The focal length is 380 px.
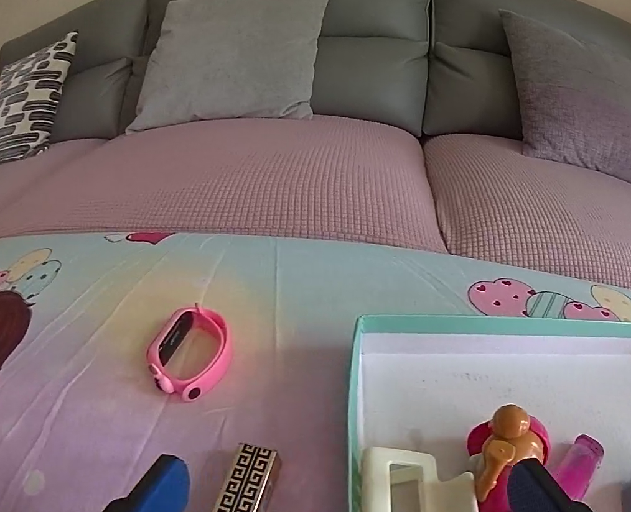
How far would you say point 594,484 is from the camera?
13.7cm

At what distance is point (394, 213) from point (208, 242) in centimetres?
20.7

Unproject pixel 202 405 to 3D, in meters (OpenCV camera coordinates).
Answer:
(-0.066, 0.082, 0.199)

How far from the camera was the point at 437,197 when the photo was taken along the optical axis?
541 mm

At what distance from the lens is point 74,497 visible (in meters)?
0.146

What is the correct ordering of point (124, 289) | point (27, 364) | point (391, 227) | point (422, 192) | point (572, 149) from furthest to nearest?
point (572, 149), point (422, 192), point (391, 227), point (124, 289), point (27, 364)

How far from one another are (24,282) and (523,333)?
437 millimetres

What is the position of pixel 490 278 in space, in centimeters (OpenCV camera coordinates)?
(14.4, 1.4, 29.5)

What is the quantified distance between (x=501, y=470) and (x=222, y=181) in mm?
441

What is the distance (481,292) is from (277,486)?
0.684 ft

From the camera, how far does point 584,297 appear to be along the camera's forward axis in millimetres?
276

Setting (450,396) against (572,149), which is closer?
(450,396)

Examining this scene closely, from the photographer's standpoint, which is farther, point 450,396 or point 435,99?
point 435,99

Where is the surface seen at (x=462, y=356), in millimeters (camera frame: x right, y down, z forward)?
(92, 60, 221)

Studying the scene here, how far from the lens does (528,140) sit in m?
0.642

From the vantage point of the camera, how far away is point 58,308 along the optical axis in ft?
0.890

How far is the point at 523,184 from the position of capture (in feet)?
1.617

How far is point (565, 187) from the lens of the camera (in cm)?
50.1

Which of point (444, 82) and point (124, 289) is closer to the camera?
point (124, 289)

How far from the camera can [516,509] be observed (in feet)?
0.260

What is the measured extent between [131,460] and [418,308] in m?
0.211

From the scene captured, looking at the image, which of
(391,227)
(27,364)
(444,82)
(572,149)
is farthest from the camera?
(444,82)

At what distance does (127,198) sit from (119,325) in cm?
26.7
